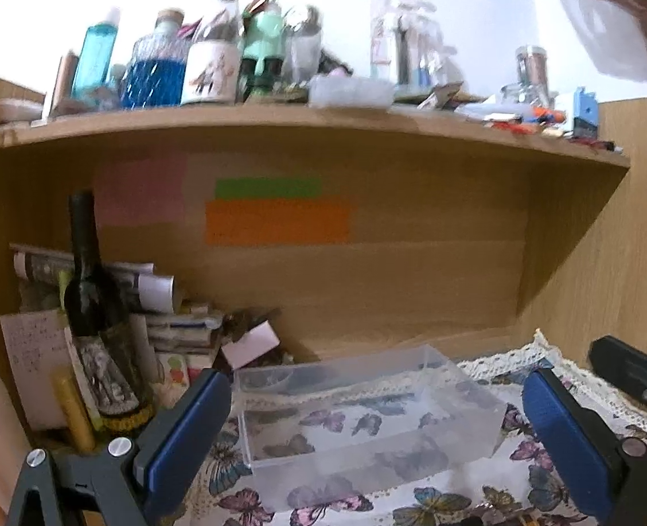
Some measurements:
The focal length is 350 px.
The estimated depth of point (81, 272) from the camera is 28.7 cm.
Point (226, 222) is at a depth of 47.5 cm.
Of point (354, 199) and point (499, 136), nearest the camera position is point (499, 136).
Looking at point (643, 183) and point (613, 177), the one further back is point (613, 177).
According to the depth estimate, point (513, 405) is 40.2 cm from the camera.
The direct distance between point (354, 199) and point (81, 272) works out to 36.4 cm.
